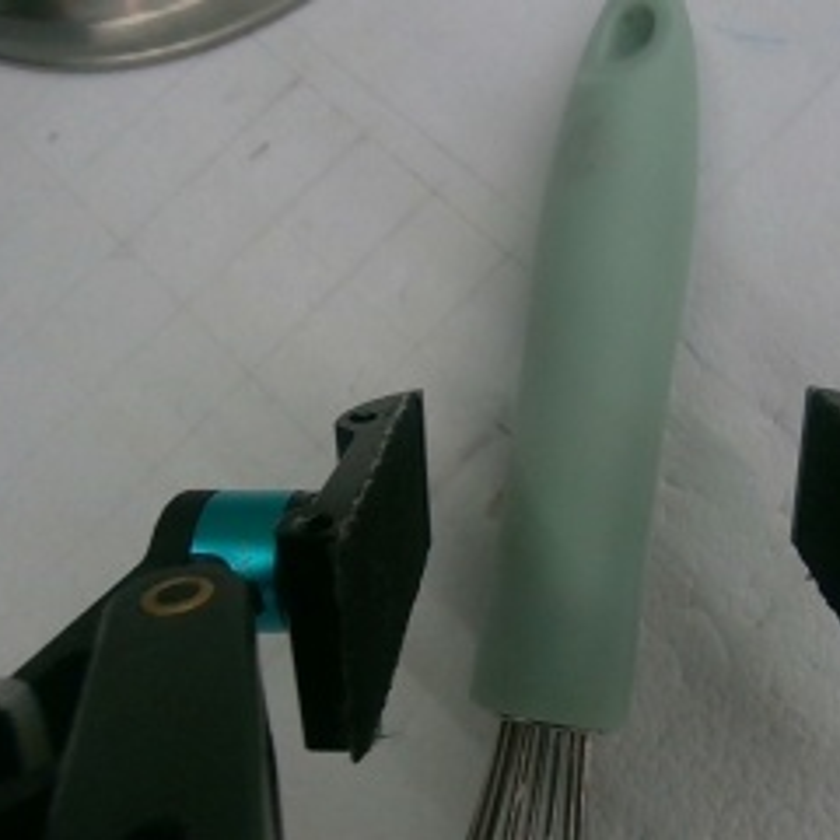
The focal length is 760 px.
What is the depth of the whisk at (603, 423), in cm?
11.7
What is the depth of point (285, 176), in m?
0.146
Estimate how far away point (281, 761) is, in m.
0.120
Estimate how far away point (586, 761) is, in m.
0.116
